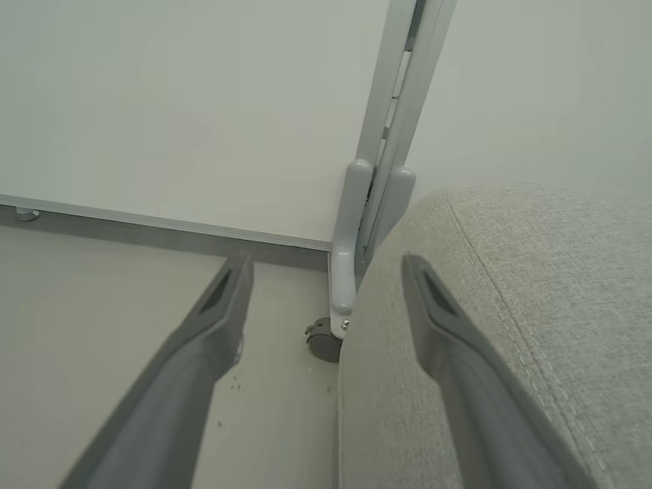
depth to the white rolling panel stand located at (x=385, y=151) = 56.1cm
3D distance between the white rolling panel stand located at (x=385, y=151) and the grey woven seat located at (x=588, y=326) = 43.5cm
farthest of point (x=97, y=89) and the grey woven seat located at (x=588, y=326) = point (x=97, y=89)
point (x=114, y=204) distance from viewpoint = 60.3cm
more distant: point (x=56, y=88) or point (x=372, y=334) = point (x=56, y=88)
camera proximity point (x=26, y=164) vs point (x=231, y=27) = point (x=231, y=27)
